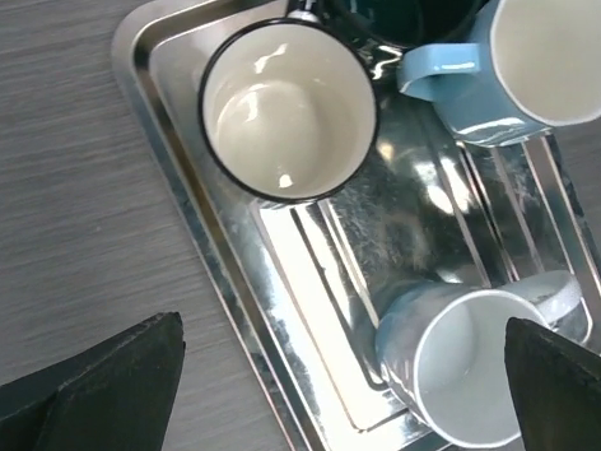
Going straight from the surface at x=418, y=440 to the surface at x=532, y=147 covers 22.5 cm.
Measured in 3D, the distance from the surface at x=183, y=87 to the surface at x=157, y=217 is 8.3 cm.
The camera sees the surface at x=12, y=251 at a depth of 34.3 cm.
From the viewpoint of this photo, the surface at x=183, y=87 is 35.9 cm away.
